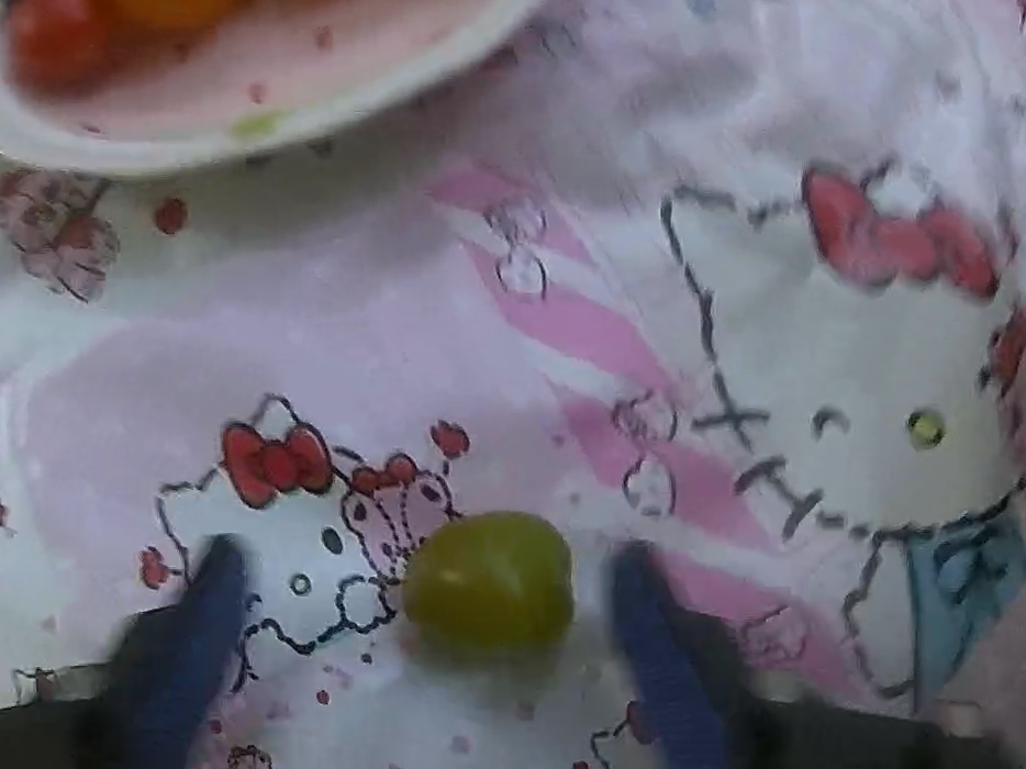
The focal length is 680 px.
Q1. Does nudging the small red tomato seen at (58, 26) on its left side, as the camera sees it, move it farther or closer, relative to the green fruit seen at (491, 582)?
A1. closer

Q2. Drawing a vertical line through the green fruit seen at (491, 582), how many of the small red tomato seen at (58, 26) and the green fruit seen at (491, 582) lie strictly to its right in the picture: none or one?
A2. none

